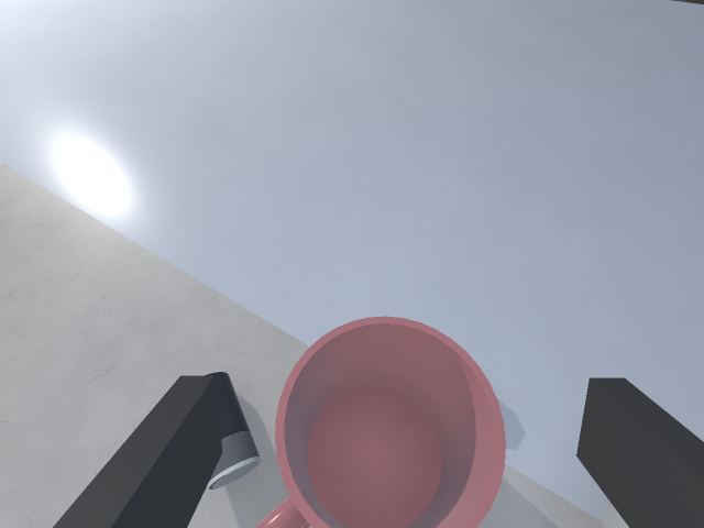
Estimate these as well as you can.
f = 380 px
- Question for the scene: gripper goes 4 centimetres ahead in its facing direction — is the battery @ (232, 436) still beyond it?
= yes
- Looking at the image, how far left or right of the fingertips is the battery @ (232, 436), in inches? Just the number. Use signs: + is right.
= -2.8
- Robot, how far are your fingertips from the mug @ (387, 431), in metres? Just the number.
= 0.135
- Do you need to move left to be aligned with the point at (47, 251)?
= yes
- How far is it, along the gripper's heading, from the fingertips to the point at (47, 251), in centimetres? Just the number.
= 18.7
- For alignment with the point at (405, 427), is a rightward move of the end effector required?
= yes
